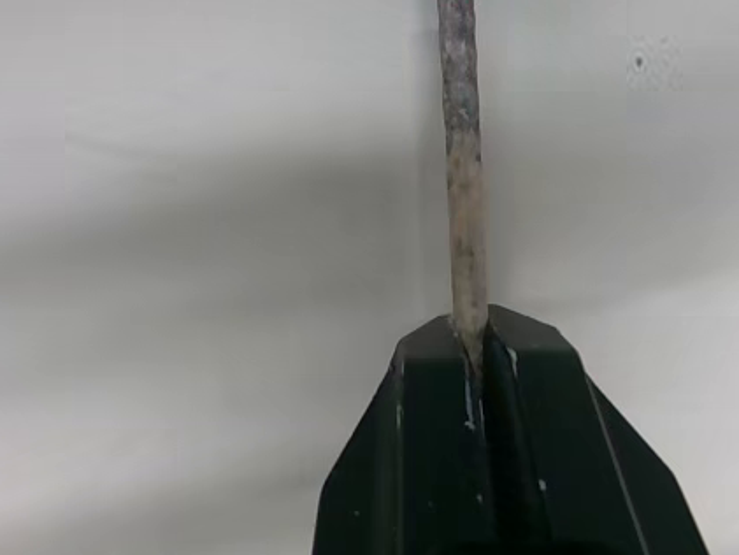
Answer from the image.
(1) From this vantage point, how far off is the point at (620,34)?
[1] 21.8 centimeters
[2] 10.7 centimeters
Solution: 2
(2) Is the point at (453,345) or is the point at (646,13) the farther one from the camera?
[1] the point at (453,345)
[2] the point at (646,13)
Solution: 2
(3) Estimate depth: the point at (241,120).
[1] 9.6 centimeters
[2] 35.2 centimeters
[3] 18.4 centimeters
Solution: 1
(4) From the camera, how far is the point at (367,160)?
[1] 31.7 centimeters
[2] 9.8 centimeters
[3] 14.5 centimeters
[4] 21.4 centimeters
Solution: 2
